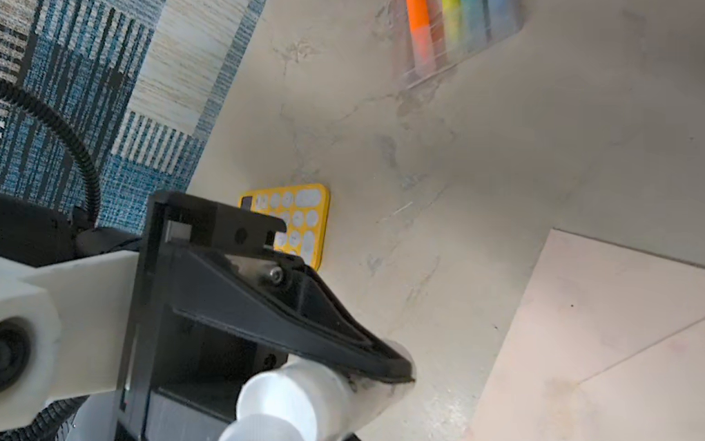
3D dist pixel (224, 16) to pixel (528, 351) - 59cm
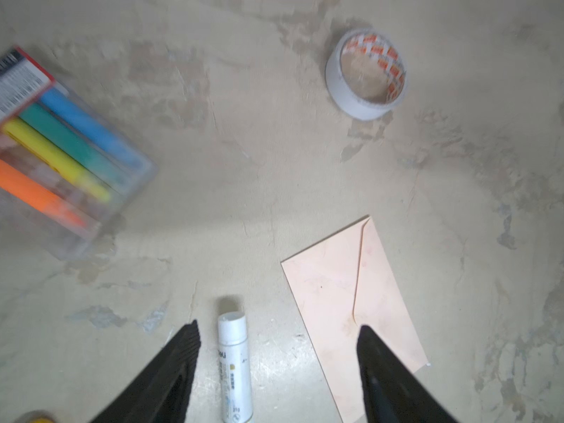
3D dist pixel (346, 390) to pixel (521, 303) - 26cm
